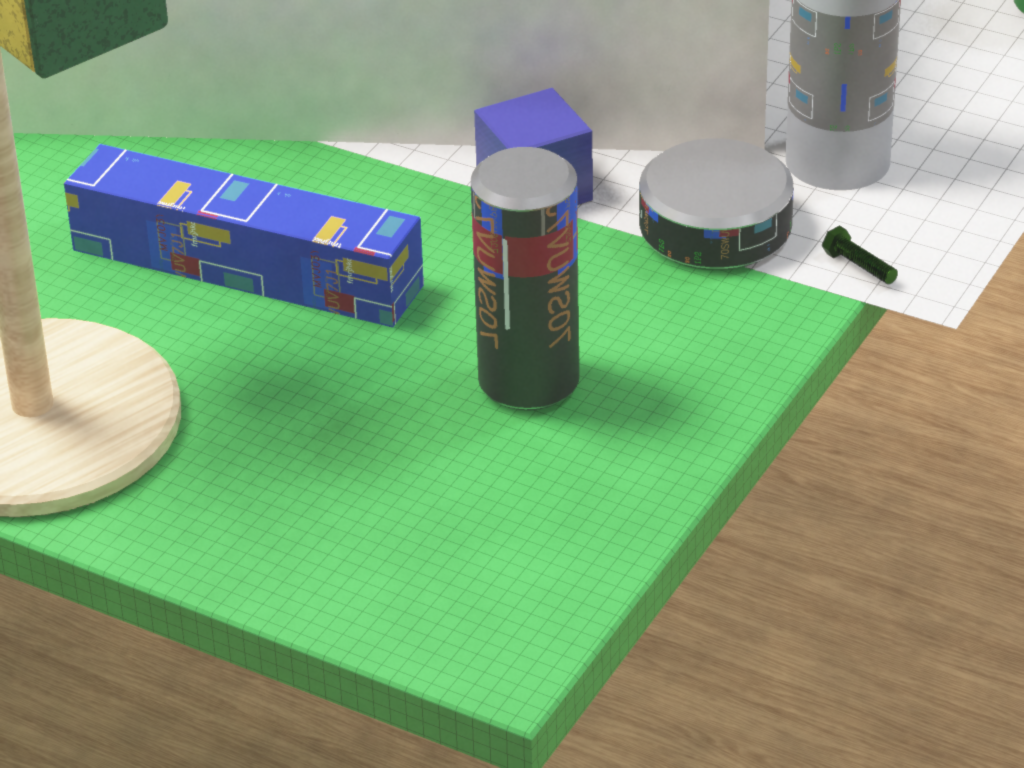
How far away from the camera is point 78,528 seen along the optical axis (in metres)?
1.519

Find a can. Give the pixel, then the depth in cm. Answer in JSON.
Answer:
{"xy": [716, 204], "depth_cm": 166.2}

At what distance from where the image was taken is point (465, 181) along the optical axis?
5.728ft

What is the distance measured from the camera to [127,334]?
161.9 cm

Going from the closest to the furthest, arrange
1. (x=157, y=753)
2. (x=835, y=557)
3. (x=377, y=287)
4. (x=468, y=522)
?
(x=468, y=522)
(x=377, y=287)
(x=157, y=753)
(x=835, y=557)

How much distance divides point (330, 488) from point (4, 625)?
1347 millimetres

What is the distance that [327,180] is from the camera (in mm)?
1750

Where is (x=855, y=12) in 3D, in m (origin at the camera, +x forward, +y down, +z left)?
(1.657, -0.201, -0.186)

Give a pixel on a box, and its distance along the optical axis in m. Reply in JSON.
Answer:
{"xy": [246, 234], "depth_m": 1.642}

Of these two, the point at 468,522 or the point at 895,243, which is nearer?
the point at 468,522

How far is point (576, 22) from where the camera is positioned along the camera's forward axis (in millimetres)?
1716

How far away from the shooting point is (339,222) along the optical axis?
1637mm

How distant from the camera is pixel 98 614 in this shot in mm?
2828

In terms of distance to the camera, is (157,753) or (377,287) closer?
(377,287)

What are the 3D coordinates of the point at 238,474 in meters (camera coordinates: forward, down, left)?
(1.548, 0.046, 0.139)

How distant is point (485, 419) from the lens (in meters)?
1.578

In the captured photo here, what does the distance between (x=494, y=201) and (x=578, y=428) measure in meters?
0.138

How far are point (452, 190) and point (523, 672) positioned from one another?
1.299 feet

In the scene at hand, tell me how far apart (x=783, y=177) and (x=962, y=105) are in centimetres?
17.0
